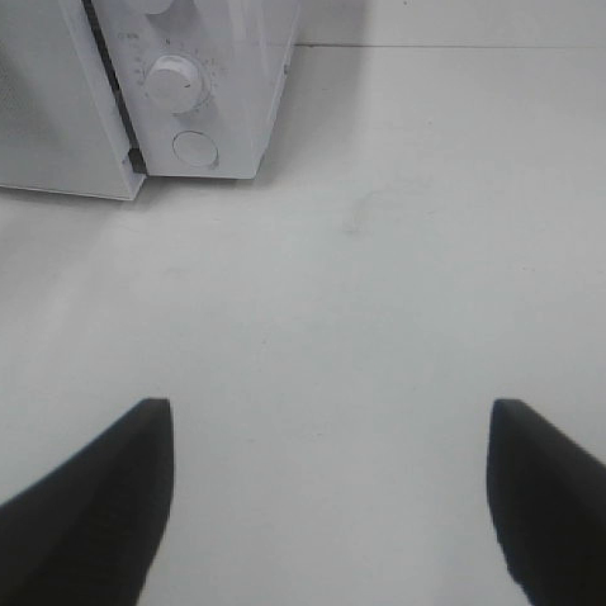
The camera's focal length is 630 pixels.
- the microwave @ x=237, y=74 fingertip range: 385 mm
